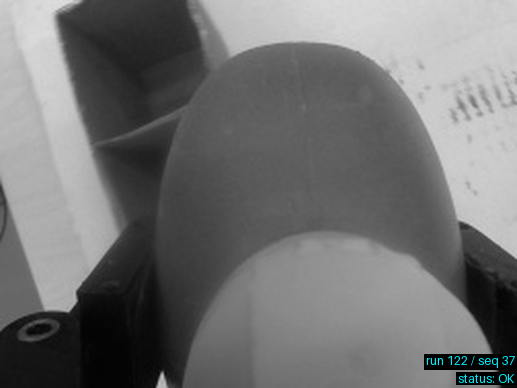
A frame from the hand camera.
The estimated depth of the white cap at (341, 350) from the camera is 5.1cm.
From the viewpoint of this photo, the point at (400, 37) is 45.3cm away.
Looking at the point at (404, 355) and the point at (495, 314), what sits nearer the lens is the point at (404, 355).
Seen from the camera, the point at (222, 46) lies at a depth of 44.2cm.
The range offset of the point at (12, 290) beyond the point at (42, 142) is 86.0cm.
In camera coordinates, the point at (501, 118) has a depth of 44.2cm.
